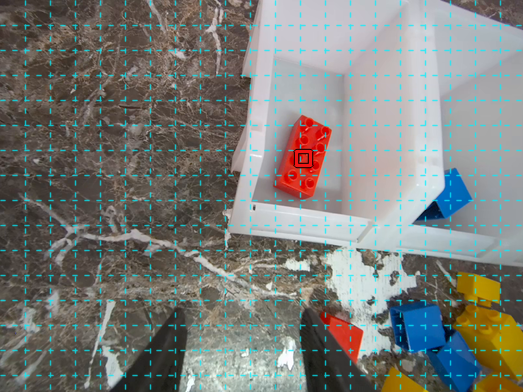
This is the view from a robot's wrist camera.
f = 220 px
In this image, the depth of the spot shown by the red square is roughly 19.5 cm.
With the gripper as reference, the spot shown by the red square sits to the right.
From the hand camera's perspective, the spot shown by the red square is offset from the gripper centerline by 2.8 cm up.
